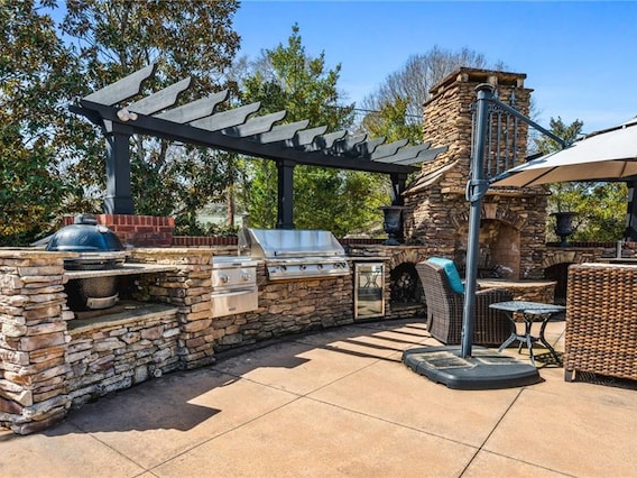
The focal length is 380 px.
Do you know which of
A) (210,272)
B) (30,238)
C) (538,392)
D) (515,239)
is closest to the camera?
(538,392)

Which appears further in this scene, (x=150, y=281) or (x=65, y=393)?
(x=150, y=281)

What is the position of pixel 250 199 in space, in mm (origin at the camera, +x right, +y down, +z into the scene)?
(-1729, -1013, 9676)

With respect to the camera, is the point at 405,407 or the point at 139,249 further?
the point at 139,249

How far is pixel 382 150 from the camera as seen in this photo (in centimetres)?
698

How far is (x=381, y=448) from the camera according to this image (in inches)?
91.1

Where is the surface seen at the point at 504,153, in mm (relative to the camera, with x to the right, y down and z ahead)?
(3536, -1637, 7387)

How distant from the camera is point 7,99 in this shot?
242 inches

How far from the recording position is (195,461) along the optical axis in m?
2.15

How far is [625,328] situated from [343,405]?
2340 millimetres

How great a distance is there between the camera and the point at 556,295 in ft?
27.8

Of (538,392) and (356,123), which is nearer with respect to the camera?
(538,392)

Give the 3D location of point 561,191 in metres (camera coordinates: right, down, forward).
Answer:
(7.03, -1.38, 11.27)

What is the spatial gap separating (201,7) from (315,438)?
27.9ft

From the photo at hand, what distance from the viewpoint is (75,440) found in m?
2.37

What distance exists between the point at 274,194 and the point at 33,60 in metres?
5.12

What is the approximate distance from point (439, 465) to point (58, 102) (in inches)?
307

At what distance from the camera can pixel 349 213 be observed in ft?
31.8

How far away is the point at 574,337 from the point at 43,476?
392 centimetres

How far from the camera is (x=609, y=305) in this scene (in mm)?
3170

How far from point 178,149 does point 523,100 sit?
7.48 m

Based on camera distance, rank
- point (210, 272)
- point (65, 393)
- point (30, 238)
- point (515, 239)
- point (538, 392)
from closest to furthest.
point (65, 393) → point (538, 392) → point (210, 272) → point (30, 238) → point (515, 239)

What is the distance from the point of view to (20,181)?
565 centimetres
